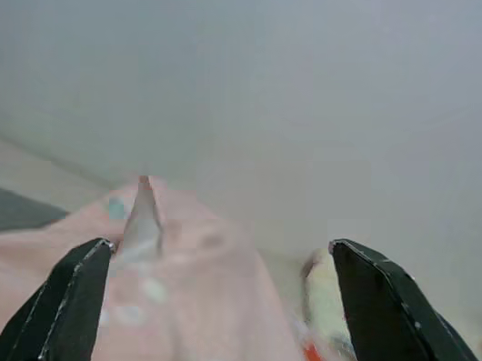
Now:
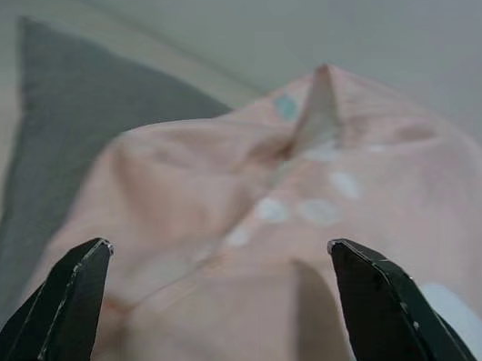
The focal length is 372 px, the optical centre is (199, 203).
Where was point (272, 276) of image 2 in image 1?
hidden
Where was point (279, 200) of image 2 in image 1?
hidden
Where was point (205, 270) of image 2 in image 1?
hidden
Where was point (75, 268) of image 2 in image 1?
on the gripper
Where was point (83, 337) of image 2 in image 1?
on the gripper
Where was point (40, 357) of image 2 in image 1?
on the gripper
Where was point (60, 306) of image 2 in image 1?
on the gripper
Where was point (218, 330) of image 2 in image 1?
out of view
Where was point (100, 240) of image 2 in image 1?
on the gripper
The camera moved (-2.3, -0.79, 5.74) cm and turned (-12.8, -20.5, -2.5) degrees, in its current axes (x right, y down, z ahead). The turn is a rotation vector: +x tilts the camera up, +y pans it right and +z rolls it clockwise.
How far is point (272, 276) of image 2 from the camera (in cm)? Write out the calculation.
Same point in image 1: hidden, so can't triangulate
Estimated depth ≈ 12.0 cm
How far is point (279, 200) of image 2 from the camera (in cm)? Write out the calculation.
Same point in image 1: hidden, so can't triangulate
Estimated depth ≈ 14.4 cm
